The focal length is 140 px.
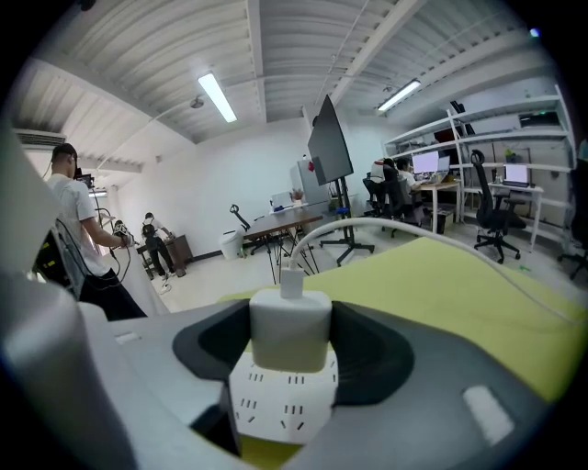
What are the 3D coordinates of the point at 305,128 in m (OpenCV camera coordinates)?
(0.290, -2.346, 2.660)

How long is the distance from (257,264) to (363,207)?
8.880 feet

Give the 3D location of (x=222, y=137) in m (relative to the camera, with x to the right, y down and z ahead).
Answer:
(-1.541, -2.137, 2.509)

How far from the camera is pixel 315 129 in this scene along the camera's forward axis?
4.552 ft

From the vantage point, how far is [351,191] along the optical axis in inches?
116.72

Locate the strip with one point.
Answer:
[280,405]

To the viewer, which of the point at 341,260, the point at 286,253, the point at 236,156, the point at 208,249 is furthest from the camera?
the point at 208,249

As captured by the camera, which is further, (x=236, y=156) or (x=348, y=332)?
(x=236, y=156)

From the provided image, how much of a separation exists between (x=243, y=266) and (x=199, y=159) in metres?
2.575

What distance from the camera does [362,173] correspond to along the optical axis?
2.931 m

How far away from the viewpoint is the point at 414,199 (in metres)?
1.599

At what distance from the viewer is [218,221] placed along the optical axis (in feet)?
9.607

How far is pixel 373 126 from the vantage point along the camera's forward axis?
2.732 metres

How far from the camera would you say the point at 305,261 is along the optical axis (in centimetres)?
185.9

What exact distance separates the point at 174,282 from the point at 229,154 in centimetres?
289.3

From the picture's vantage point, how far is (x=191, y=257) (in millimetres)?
2997

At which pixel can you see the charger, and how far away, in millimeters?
(288, 329), 69 millimeters

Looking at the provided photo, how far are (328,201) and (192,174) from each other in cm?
304.7

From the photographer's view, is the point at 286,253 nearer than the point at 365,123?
Yes
